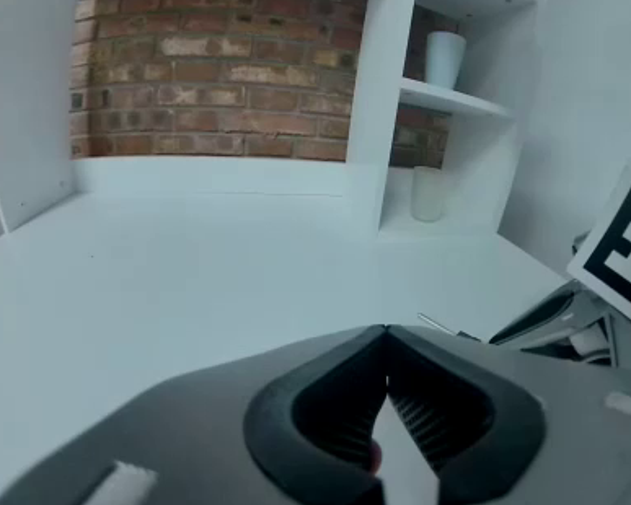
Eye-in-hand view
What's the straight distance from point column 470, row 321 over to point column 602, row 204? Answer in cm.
Somewhere around 61.9 centimetres.
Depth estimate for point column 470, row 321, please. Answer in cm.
Its depth is about 23.6 centimetres.
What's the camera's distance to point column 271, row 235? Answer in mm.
406 millimetres from the camera.
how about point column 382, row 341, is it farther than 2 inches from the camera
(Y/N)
Y
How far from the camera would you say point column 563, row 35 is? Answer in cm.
The depth is 30.7 centimetres.
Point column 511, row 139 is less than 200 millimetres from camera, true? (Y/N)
N
